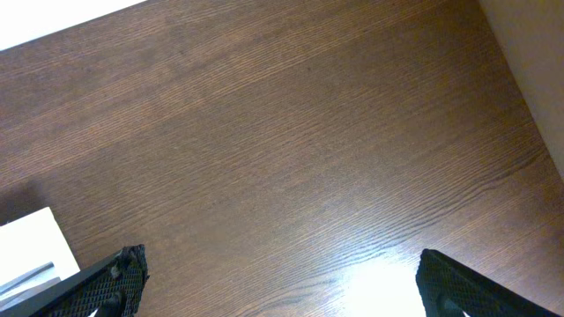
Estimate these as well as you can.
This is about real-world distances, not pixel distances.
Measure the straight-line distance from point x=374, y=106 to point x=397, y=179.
101 mm
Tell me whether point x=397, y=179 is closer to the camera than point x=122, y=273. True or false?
False
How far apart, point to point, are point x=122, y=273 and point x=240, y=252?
282 mm
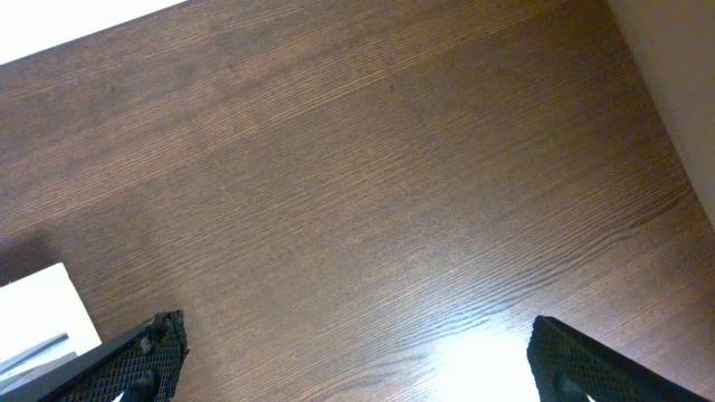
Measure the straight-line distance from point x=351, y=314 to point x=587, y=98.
351 mm
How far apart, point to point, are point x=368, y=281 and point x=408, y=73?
221 mm
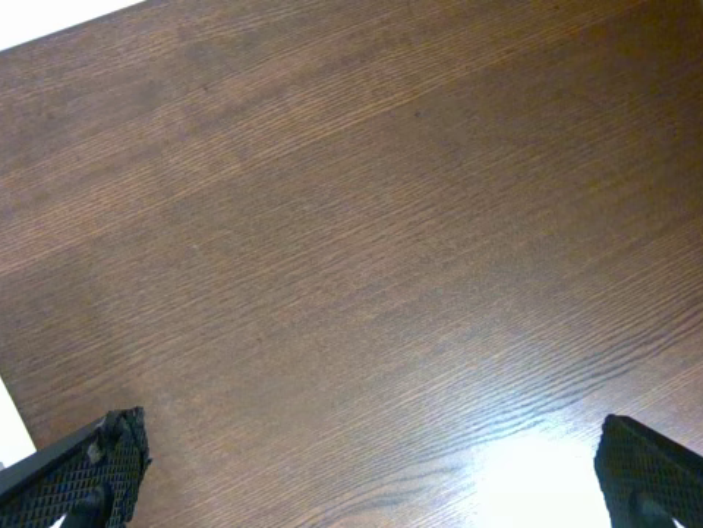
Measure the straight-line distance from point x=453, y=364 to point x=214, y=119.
261 mm
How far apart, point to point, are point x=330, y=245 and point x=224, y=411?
143 mm
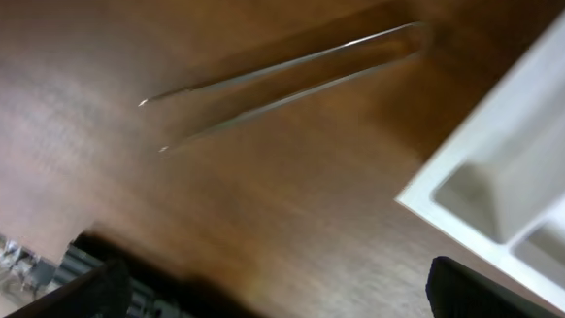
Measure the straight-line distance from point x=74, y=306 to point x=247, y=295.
281 mm
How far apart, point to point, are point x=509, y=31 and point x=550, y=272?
189 mm
